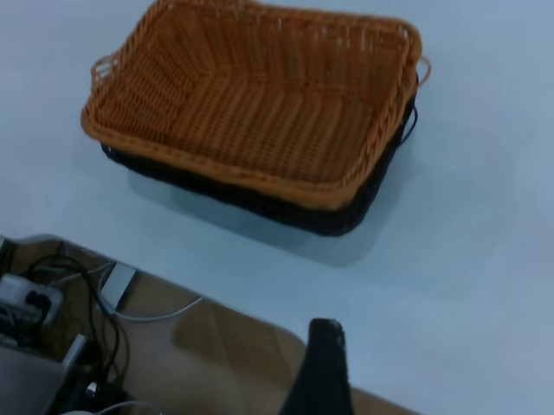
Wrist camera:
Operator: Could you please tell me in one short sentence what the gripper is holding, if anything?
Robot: The gripper doesn't appear to be holding anything.
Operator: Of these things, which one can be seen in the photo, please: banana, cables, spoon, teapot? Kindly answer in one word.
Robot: Cables
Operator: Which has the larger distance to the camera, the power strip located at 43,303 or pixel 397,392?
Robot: the power strip located at 43,303
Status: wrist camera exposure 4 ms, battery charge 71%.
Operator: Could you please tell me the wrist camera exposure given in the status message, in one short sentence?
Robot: The wrist camera exposure is 4 ms.
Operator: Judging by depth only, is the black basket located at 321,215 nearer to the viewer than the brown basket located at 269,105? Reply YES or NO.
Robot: YES
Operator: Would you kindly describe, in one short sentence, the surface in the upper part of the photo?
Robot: It is a plain, smooth, white tabletop.
